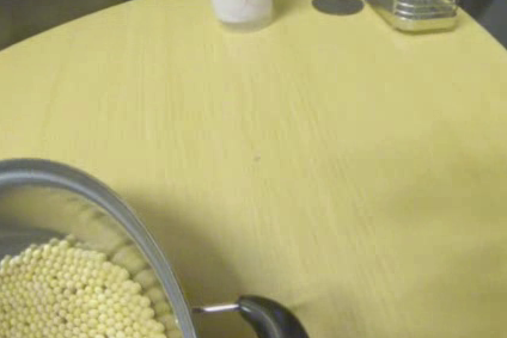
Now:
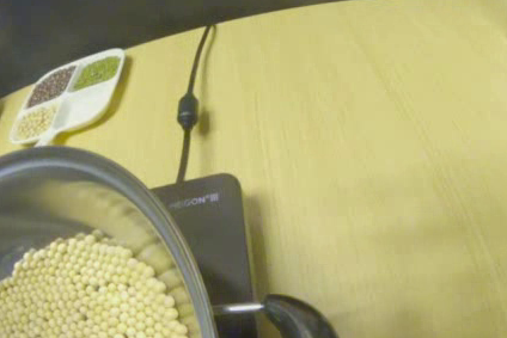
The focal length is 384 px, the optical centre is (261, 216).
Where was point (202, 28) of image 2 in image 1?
out of view
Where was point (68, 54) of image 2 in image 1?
out of view
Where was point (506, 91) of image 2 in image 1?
[155, 86]
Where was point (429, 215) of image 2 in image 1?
hidden
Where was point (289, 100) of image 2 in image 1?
out of view
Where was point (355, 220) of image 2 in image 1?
out of view
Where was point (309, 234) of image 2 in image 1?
out of view
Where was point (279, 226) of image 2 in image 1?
out of view
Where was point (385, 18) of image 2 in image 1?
[104, 27]
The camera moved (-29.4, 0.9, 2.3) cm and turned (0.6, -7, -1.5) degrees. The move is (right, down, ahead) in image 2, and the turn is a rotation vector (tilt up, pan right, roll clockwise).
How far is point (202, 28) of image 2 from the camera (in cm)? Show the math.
Same point in image 1: out of view, so can't triangulate
Depth by eye ≈ 45.8 cm
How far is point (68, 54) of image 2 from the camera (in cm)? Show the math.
Same point in image 1: out of view, so can't triangulate
Depth by eye ≈ 44.3 cm
